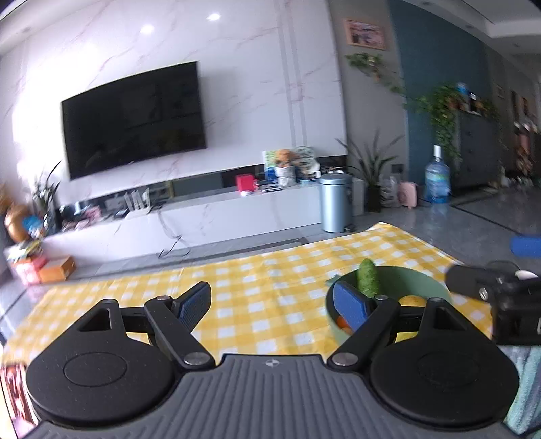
Operator: Can you tell how far point (270,198) is from the camera? Reply in plain English.
Robot: About 1.86 m.
Operator: Would you say point (175,19) sits under 2.4 m away from the camera?
Robot: Yep.
Operator: how far is point (210,216) from point (175,19) in real life
Reply in plain English.
Robot: That's roughly 1.70 m.
Operator: Point (210,216) closer than point (242,352)?
Robot: Nope.
